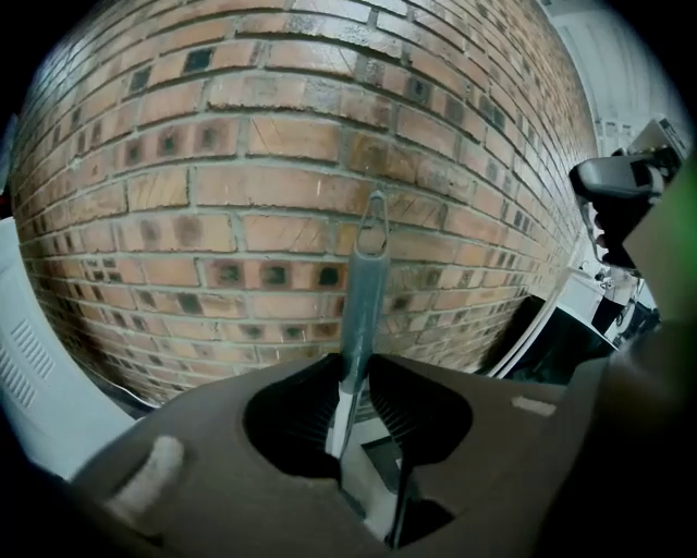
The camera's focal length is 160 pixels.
Find the brick wall. Give the pixel, then the depth in inches.

(218, 164), 5.5 inches

